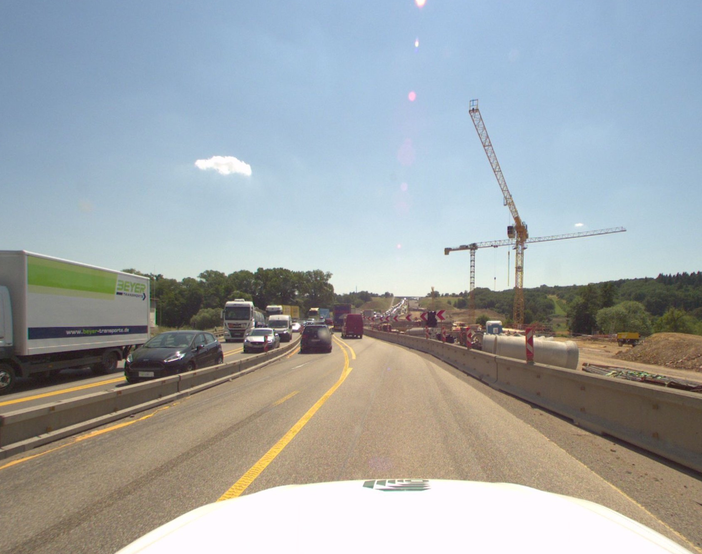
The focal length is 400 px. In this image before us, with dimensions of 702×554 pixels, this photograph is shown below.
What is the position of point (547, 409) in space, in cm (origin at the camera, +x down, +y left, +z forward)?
(236, -360, 680)

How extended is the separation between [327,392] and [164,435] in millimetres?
4143

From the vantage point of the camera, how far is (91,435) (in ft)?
19.7

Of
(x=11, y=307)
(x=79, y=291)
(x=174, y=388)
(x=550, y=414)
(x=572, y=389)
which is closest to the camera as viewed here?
(x=572, y=389)

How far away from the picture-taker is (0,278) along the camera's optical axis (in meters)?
11.1

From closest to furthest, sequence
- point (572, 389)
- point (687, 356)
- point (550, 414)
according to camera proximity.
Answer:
point (572, 389) → point (550, 414) → point (687, 356)

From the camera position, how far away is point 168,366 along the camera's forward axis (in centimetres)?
1152

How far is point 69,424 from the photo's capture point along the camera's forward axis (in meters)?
5.99

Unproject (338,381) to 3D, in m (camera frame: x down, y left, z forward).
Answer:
(2.93, 0.30, 11.27)

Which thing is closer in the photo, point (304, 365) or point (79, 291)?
point (79, 291)

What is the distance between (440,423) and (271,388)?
5494 mm

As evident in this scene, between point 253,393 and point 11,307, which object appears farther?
point 11,307

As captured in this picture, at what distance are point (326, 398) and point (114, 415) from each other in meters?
3.85

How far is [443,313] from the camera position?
68.3ft

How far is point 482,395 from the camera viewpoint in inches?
331

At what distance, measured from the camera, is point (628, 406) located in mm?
4742

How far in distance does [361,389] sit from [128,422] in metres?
5.01

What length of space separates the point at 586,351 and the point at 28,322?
3540 cm

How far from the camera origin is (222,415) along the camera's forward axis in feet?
23.5

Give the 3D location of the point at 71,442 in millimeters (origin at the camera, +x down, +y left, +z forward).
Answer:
(2195, 3664, 5555)

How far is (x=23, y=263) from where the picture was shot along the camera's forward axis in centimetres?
1119

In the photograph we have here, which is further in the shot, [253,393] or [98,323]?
[98,323]

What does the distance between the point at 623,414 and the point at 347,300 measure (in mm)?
55987
